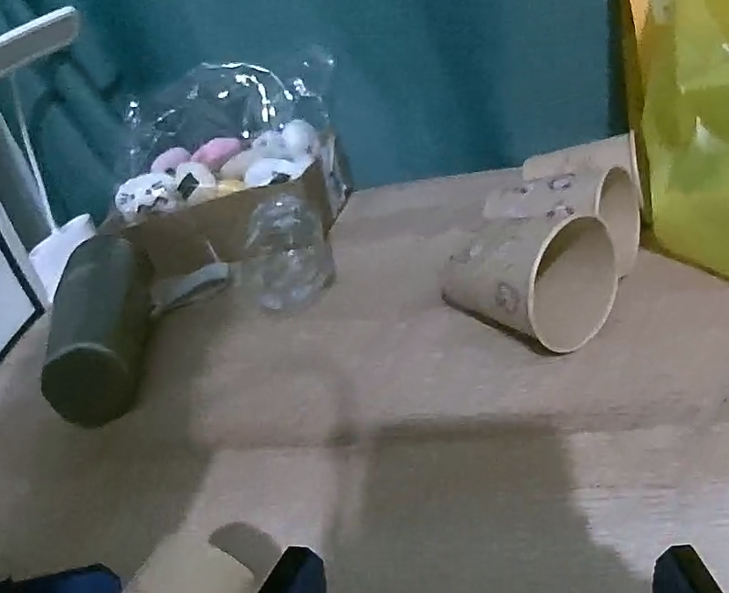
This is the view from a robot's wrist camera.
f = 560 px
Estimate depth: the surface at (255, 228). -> 15.9 in
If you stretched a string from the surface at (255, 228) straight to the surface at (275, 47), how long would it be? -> 8.9 in
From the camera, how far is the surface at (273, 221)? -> 15.7 in
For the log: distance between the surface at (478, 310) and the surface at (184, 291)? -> 10.8 in
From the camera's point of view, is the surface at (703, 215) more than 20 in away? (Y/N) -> N
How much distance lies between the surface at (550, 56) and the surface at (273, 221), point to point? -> 10.6 in
